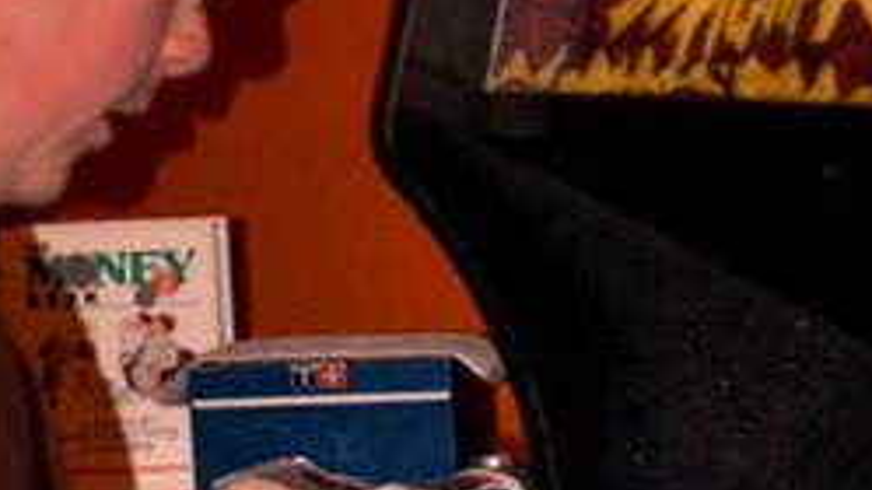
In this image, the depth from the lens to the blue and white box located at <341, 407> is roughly 3.89 meters.
